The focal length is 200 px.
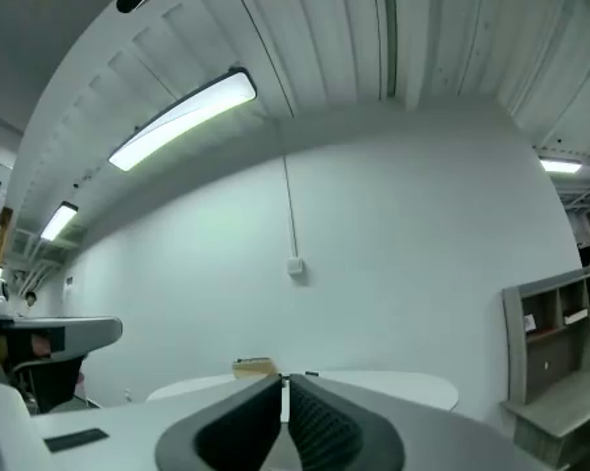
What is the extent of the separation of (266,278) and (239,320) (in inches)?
12.42

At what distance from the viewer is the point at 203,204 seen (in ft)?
5.08

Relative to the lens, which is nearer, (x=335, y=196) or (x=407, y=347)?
(x=407, y=347)

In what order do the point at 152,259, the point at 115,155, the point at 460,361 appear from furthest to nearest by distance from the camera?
the point at 152,259, the point at 115,155, the point at 460,361

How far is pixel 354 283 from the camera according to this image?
40.19 inches

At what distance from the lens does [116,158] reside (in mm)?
1033

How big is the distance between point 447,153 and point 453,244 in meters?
0.66

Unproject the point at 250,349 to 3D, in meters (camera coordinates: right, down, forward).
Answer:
(-0.259, 0.663, 1.023)

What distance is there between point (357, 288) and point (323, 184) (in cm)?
69.4

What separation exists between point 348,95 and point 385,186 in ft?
3.04

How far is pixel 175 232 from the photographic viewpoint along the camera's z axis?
1.54 metres

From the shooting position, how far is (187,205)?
160.5 cm

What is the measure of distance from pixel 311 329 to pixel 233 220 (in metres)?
0.91

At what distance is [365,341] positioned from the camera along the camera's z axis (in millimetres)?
893

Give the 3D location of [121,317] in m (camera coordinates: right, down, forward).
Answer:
(-1.675, 0.724, 1.416)

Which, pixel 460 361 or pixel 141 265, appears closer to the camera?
pixel 460 361

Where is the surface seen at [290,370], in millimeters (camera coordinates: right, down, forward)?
(-19, 729, 924)

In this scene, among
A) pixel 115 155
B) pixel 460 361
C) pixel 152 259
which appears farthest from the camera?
pixel 152 259

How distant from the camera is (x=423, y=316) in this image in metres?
0.86

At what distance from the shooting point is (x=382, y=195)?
3.846 ft

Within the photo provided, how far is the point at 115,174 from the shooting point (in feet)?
5.68

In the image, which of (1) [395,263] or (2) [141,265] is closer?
(1) [395,263]

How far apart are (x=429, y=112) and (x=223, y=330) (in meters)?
2.20
